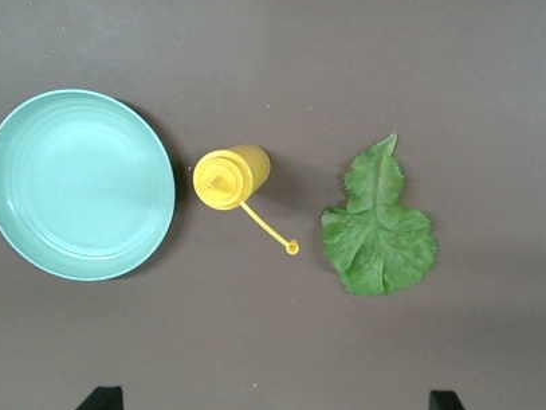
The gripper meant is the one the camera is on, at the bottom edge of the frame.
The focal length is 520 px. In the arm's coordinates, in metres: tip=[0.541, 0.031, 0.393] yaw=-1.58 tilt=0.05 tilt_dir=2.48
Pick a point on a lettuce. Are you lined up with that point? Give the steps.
Lettuce: pixel (381, 230)
Going straight down, the gripper lands at: (313, 209)
Offset right in the picture ≈ 0.071 m
Offset up in the picture ≈ -0.020 m
Picture right, in the arm's axes = (cos(yaw), sin(yaw)) = (cos(-1.58), sin(-1.58)) = (-0.009, -1.000)
Picture up, in the arm's axes = (-sin(yaw), cos(yaw)) = (1.000, -0.009)
Move = offset right × picture right + offset up × picture up = 0.071 × (-0.009, -1.000) + (-0.020) × (1.000, -0.009) = (-0.021, -0.071) m
Target = tip + move = (0.541, 0.031) + (-0.021, -0.071) = (0.520, -0.040) m
Length of the move = √((-0.021)² + (-0.071)²) = 0.074 m
Lined up (within 0.02 m)? 0.074 ≥ 0.02, so no
